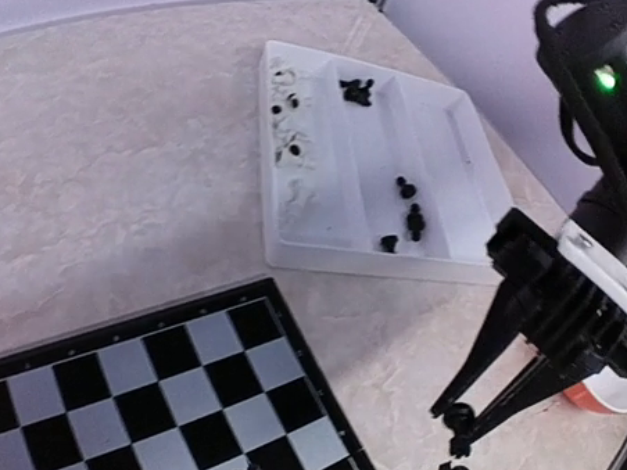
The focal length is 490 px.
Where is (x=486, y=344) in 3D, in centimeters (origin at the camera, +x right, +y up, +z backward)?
(8.2, -5.2, -21.9)

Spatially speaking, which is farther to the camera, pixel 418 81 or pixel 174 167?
pixel 418 81

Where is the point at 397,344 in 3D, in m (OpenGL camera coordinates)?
(0.068, -0.089, -0.389)

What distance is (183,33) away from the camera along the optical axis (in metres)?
0.525

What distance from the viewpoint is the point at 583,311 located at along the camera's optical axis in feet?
0.631

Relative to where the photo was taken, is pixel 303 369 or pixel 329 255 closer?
pixel 303 369

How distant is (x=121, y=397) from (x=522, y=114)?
654mm

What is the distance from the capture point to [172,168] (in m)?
0.412

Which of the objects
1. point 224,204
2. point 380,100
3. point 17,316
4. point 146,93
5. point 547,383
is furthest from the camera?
point 380,100

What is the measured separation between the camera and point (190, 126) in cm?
44.6

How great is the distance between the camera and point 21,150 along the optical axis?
36.7 cm

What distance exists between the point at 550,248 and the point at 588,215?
3.3 centimetres

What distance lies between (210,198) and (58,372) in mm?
192

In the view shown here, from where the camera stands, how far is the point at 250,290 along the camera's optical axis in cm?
35.4

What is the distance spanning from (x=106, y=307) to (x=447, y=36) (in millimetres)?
661

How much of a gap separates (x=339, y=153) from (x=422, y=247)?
122mm

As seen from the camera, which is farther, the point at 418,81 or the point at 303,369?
the point at 418,81

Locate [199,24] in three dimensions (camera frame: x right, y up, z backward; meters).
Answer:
(-0.140, 0.253, -0.545)

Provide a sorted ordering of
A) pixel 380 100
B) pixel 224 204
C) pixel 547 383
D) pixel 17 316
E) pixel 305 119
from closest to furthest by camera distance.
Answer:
pixel 547 383
pixel 17 316
pixel 224 204
pixel 305 119
pixel 380 100

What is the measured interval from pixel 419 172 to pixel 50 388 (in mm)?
390

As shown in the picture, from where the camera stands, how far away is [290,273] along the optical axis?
1.292ft

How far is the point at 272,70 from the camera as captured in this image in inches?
20.29

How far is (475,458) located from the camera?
35.1cm
